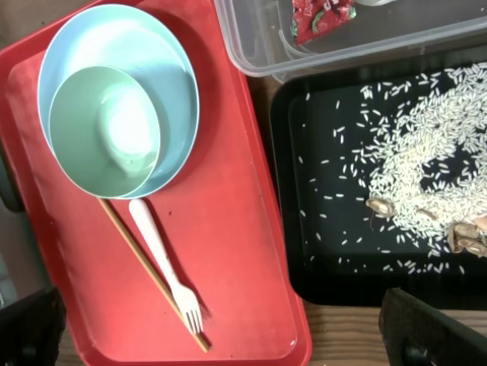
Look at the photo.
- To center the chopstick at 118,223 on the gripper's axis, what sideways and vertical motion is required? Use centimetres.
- Left by 11.7 cm; down by 12.2 cm.
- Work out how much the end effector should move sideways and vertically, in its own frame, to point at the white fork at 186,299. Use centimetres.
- Left by 4.0 cm; down by 19.3 cm.
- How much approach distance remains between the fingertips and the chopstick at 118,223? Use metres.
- 0.241 m.
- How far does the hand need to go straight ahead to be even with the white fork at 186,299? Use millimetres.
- 201 mm.
